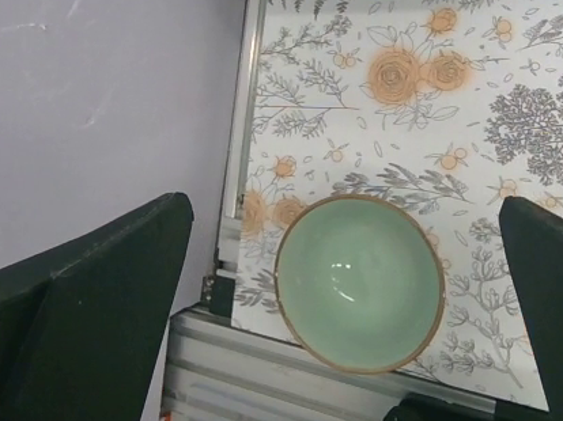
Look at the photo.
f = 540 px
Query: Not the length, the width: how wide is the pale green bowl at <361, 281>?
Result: 0.119 meters
